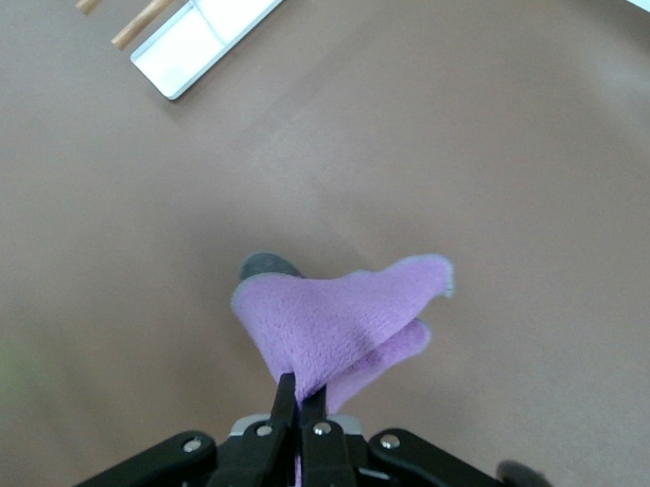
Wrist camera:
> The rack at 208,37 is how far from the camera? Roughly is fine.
58 centimeters
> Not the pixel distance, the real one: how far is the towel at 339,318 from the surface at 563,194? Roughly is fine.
38 centimeters
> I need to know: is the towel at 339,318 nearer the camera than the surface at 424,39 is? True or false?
True
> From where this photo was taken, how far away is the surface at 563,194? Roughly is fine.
44 centimeters
